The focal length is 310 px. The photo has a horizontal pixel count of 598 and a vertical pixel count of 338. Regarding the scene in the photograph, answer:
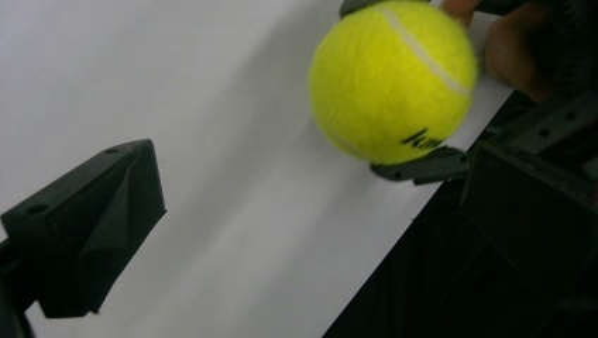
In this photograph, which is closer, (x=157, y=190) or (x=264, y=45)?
(x=157, y=190)

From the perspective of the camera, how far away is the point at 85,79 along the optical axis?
16.6 centimetres

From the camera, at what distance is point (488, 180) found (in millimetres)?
82

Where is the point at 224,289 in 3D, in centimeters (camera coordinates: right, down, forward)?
(-4.8, 7.8, 19.9)

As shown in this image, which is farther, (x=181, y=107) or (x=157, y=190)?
(x=181, y=107)

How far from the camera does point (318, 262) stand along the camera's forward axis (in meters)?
0.210

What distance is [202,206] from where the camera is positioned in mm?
189

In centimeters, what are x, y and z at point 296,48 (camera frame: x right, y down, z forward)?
(-0.1, -7.4, 18.7)

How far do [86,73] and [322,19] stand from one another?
0.453ft

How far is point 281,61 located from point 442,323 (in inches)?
10.05

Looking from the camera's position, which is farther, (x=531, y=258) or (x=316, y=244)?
(x=316, y=244)

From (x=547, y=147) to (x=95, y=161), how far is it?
0.156 metres

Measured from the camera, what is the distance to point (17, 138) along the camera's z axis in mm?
164

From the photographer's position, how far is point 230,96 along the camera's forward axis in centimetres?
18.3

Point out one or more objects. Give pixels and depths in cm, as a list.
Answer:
- ball [392, 79]: 10.5 cm

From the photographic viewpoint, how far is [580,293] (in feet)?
0.199

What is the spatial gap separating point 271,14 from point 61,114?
13.0cm

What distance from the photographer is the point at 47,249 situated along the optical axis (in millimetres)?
54
